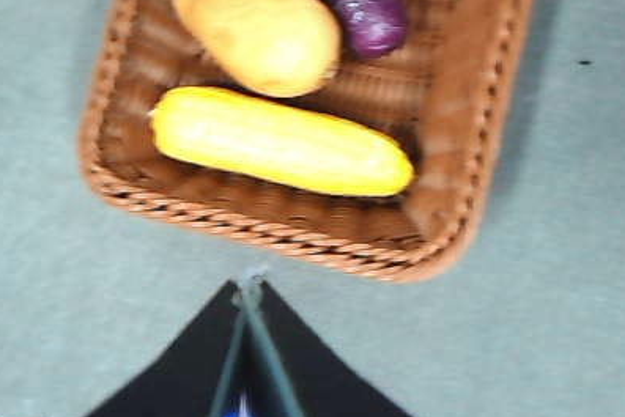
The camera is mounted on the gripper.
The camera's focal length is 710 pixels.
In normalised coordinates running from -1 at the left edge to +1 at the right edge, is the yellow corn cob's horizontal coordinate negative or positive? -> negative
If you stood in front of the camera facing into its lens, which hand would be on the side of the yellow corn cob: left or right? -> right
